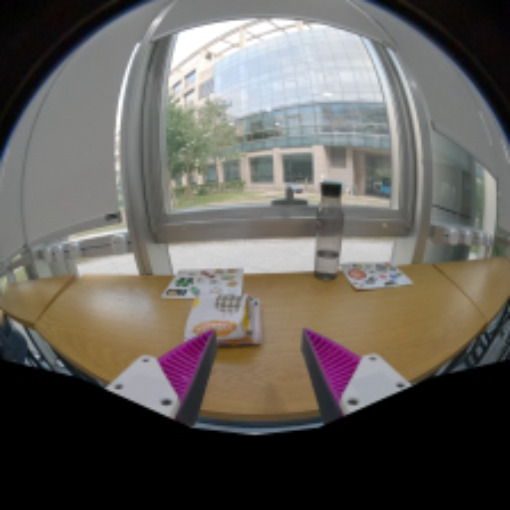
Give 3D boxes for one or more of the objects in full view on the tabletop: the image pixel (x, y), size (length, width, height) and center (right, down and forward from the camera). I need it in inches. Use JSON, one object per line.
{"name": "white snack bag", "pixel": [235, 319], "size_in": [5.5, 4.3, 1.7], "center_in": [-2.3, 5.0, 14.2]}

